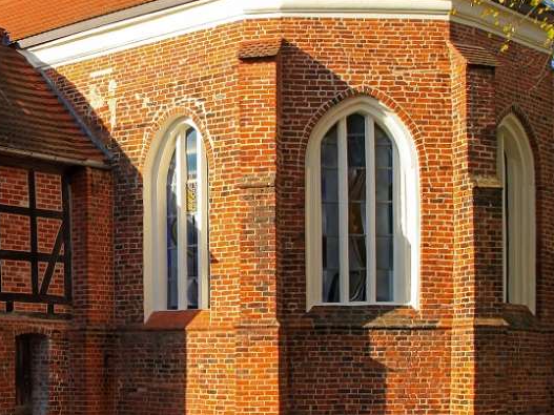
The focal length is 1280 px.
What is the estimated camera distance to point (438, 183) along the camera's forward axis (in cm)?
1729

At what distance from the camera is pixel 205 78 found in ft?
57.0

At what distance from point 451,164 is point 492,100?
3.51ft

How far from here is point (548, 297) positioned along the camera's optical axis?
19150mm

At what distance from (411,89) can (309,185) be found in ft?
6.10

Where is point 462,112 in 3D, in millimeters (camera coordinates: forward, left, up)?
(17233, -2400, 1254)

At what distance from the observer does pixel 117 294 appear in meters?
18.3

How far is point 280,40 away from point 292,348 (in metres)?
3.97

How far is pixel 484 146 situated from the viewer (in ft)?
56.9

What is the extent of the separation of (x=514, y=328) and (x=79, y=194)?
6.19 m

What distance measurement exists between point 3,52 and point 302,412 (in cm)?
708

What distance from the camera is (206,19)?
17.4 meters

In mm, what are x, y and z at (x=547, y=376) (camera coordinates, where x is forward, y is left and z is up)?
(18508, -3647, -2281)

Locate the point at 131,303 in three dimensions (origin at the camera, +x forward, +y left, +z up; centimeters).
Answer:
(1813, 204, -134)

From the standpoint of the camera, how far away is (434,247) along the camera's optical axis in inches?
676

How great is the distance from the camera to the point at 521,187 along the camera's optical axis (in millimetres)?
19155

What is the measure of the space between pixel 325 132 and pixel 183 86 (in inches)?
80.6

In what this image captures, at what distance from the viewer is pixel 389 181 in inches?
688
